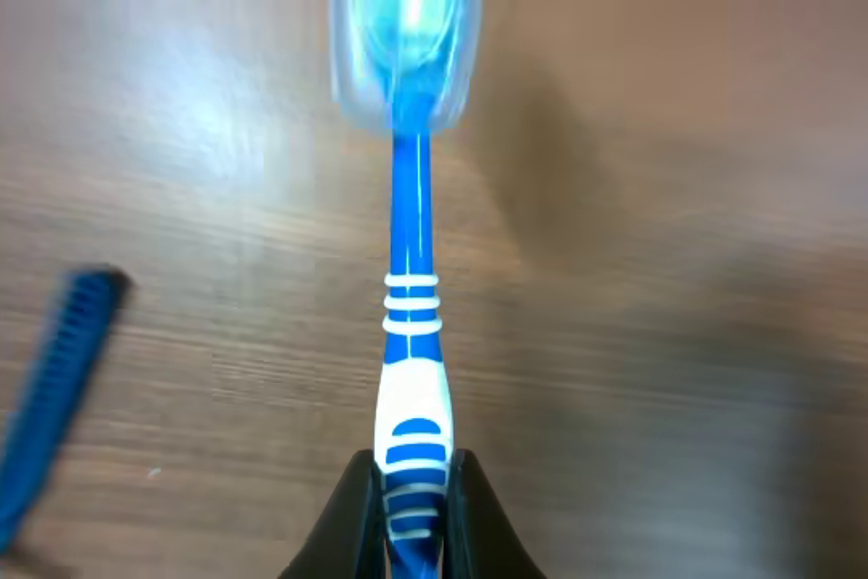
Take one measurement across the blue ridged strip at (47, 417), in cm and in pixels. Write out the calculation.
Physical size ~ 1.8 cm
Opposite edges: (19, 407), (71, 427)
Size in the image = sqrt((71 - 19)**2 + (427 - 407)**2) = 56 px
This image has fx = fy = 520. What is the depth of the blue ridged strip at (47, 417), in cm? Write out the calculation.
Depth = focal length * physical size / size in the image = 520 * 1.8 / 56 = 16.7 cm
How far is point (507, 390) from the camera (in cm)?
16.6
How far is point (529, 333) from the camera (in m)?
0.163
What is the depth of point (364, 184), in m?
0.155
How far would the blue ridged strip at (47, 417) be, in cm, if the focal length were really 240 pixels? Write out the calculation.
Depth = focal length * physical size / size in the image = 240 * 1.8 / 56 = 7.7 cm
